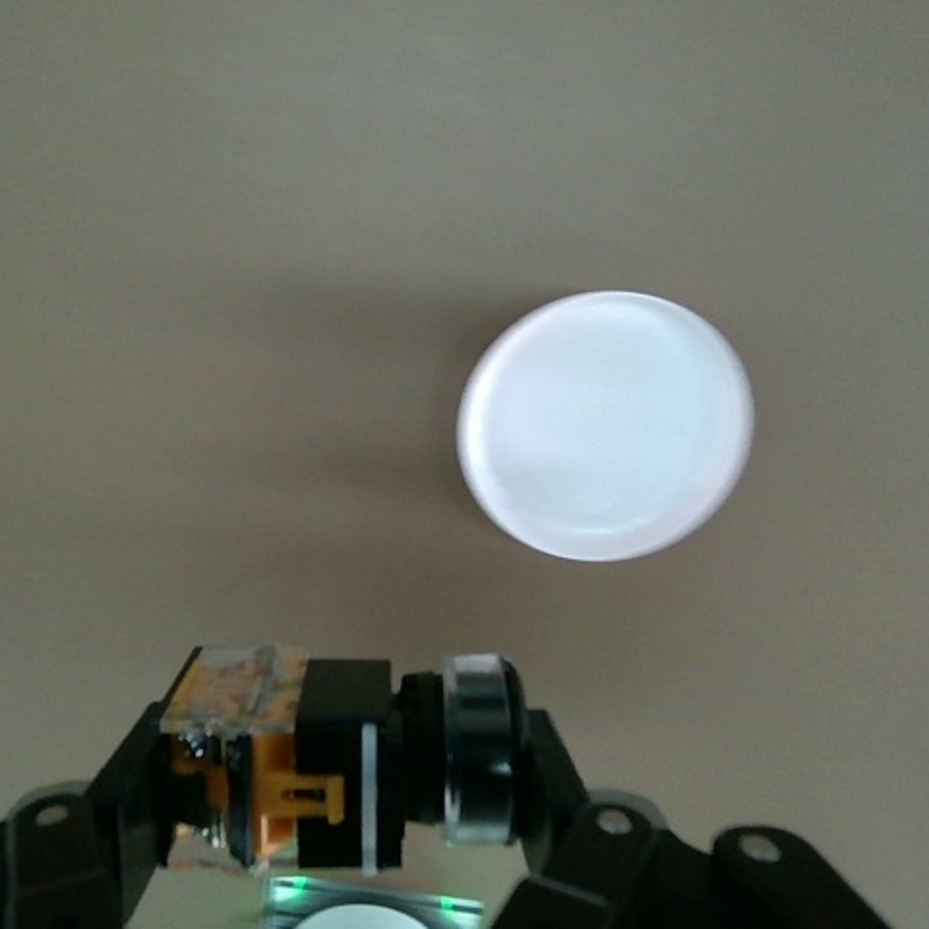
### The pink plate at (604, 428): how wide? Give it in meters. Leave out the unit.
0.194

### I need to know which is nearer the camera, the pink plate at (604, 428) or the orange switch at (275, 798).
orange switch

### What is the true 3D distance from the orange switch at (275, 798) to the pink plate at (604, 428)? Give it in meters. Leave out the unit.
0.421

